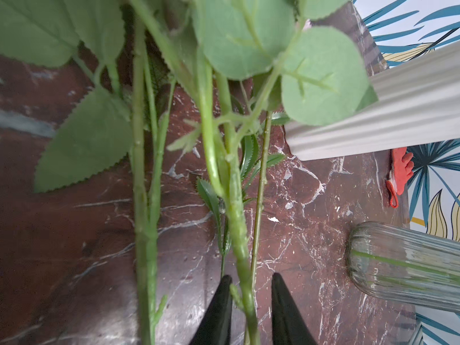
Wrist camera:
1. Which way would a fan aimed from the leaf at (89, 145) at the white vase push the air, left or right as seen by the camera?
right
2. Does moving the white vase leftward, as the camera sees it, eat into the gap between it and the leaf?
yes
